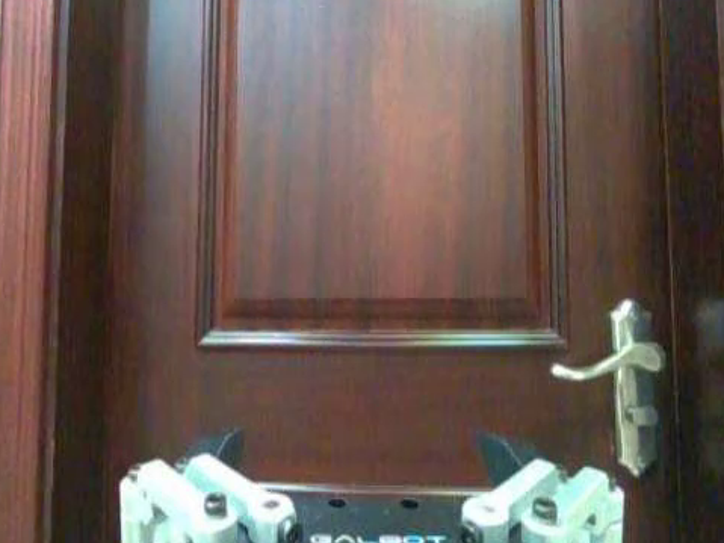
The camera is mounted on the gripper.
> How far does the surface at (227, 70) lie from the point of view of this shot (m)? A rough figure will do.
0.65 m
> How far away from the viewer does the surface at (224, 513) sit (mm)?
135 mm
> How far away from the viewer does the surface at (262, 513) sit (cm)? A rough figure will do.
13 cm
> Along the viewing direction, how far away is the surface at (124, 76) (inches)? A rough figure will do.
25 in
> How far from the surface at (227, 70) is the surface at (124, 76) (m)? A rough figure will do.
0.14 m
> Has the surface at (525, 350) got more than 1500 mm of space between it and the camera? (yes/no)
no
